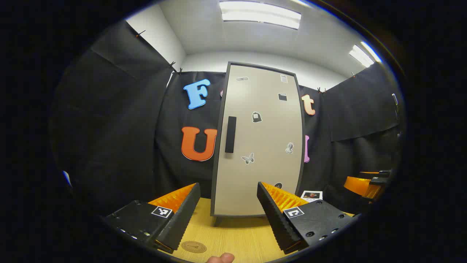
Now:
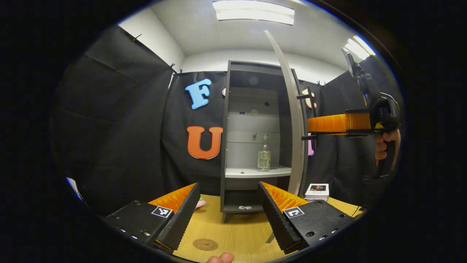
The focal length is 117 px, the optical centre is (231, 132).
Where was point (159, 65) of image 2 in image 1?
[159, 63]
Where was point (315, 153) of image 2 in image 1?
[310, 161]
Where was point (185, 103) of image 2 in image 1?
[183, 102]
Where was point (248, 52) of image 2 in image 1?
[249, 55]
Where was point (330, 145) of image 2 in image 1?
[326, 153]
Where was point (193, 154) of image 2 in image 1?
[187, 155]
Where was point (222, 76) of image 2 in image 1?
[222, 77]
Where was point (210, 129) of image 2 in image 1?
[205, 131]
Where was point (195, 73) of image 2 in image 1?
[195, 73]
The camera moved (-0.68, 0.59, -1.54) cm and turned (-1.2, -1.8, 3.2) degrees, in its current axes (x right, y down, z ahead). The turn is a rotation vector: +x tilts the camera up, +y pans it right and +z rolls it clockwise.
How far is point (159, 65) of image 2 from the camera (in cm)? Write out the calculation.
Same point in image 1: (159, 63)
Lens distortion: too large to triangulate
Estimated depth ~ 74.9 cm
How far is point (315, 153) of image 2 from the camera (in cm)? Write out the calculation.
Same point in image 1: (310, 161)
Lens distortion: too large to triangulate
Estimated depth ~ 84.9 cm
